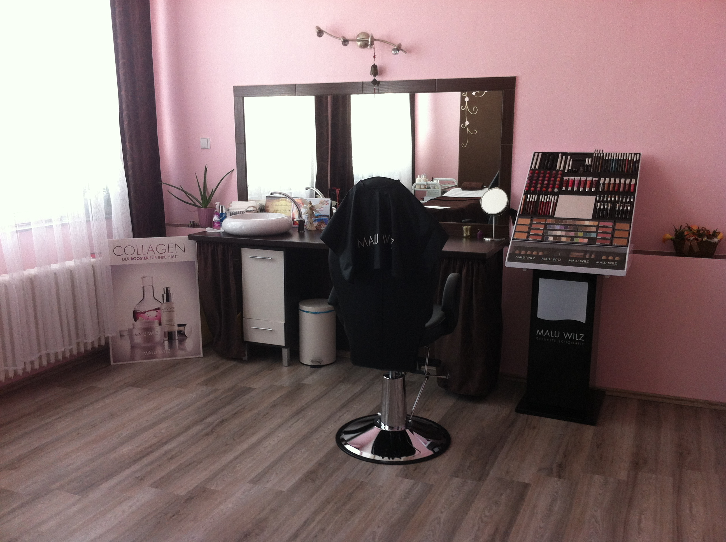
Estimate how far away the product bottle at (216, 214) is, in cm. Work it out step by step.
Opposite edges: (217, 201), (216, 230)
Actual size ≈ 19.2 cm
Size in pixels = √((217 − 216)² + (230 − 201)²) = 29 px
Focal length ≈ 730 px
Distance = focal length × actual size / size in pixels = 730 × 19.2 / 29 = 483.3 cm
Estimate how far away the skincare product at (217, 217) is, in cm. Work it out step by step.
Opposite edges: (217, 201), (217, 230)
Actual size ≈ 19.2 cm
Size in pixels = 230 − 201 = 29 px
Distance = focal length × actual size / size in pixels = 730 × 19.2 / 29 = 483.3 cm
